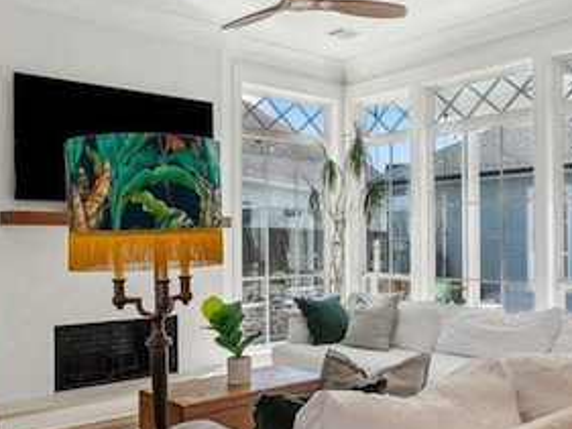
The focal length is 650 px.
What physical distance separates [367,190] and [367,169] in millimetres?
254

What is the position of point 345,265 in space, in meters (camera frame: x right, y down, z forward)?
(0.65, 0.55, 6.90)

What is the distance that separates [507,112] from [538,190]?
880 millimetres

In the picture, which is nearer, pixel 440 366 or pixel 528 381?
pixel 528 381

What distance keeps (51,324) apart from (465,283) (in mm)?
3598

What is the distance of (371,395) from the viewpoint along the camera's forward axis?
6.28 ft

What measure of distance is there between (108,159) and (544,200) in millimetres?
4345

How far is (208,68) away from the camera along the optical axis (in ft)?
19.5

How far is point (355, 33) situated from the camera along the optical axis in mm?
6134

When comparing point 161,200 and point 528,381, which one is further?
point 528,381

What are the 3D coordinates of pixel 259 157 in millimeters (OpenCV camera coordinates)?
(-243, -563, 6547)

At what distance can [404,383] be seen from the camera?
7.97ft

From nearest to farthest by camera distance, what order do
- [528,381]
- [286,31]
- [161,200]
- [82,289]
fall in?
[161,200] < [528,381] < [82,289] < [286,31]

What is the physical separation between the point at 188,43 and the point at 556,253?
11.9 ft

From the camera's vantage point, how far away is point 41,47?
5046 mm

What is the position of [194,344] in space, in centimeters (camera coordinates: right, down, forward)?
(-79, 115, 575)

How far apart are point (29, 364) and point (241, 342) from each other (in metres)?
2.15

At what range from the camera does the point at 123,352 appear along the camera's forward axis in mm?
5324

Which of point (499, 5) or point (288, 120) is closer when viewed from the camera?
point (499, 5)

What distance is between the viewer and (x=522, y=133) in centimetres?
558

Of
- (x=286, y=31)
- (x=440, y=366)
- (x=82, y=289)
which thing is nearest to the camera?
(x=440, y=366)

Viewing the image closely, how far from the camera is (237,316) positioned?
11.3 feet

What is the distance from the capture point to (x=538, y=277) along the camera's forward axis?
5.20 m
